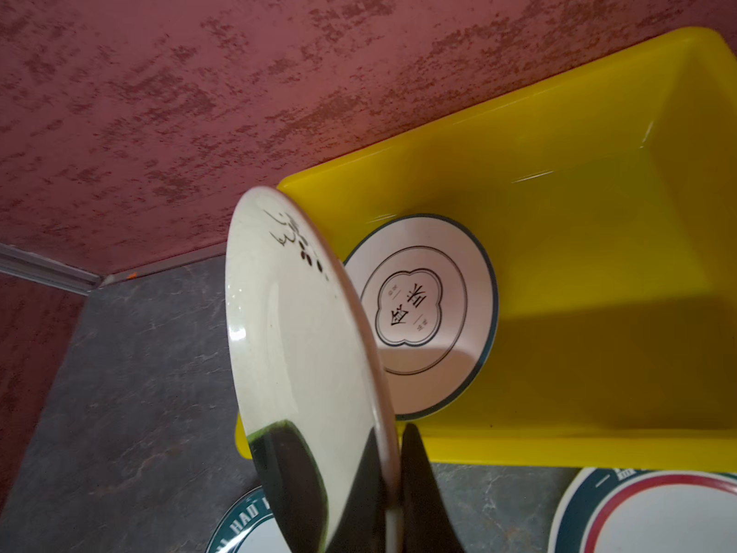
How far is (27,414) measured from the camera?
60.3cm

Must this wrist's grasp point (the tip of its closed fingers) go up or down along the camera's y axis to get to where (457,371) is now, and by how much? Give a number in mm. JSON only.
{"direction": "down", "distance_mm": 21}

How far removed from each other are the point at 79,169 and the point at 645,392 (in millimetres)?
612

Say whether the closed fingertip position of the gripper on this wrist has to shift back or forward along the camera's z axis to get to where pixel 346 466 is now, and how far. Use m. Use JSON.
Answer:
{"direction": "forward", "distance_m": 0.031}

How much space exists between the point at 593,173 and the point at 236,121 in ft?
1.16

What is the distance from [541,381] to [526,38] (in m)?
0.26

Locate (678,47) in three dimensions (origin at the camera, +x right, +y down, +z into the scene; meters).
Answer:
(0.210, -0.144, 0.193)

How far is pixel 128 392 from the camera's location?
491mm

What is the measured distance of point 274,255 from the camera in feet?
0.50

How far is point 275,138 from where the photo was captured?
1.109ft

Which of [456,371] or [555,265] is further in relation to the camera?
[555,265]

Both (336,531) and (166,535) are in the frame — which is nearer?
(336,531)

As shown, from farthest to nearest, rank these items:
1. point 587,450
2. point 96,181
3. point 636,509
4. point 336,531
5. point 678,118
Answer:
point 96,181 > point 678,118 > point 636,509 > point 587,450 > point 336,531

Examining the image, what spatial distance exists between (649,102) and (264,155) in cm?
36.5

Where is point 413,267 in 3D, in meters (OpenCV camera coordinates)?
(0.045, -0.009, 0.306)

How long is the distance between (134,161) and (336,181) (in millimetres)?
251

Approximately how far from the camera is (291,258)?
13.9 centimetres

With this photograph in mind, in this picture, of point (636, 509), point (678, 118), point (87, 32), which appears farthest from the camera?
point (87, 32)

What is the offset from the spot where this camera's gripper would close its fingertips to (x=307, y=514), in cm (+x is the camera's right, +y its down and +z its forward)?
(-3.5, 5.7, 5.6)

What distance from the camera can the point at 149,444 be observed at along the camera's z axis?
16.94 inches

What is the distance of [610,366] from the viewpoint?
225mm

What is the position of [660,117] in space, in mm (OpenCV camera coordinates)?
(237, -120, 234)

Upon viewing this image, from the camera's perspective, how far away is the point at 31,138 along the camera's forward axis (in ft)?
1.17

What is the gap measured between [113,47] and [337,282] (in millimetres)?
322

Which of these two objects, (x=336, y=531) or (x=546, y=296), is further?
(x=546, y=296)

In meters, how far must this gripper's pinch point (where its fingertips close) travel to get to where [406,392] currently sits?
0.17

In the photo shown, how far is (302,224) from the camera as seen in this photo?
93 millimetres
